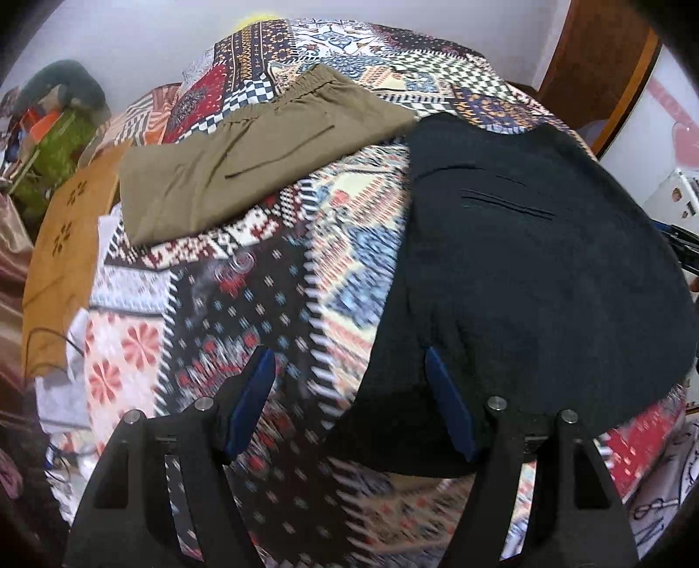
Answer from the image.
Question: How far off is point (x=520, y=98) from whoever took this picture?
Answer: About 348 mm

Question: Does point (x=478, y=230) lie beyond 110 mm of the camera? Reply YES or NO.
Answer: YES

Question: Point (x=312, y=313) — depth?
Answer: About 157 mm

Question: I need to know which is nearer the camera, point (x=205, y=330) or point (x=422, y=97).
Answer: Point (x=205, y=330)

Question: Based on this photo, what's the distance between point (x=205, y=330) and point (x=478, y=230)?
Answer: About 204 mm

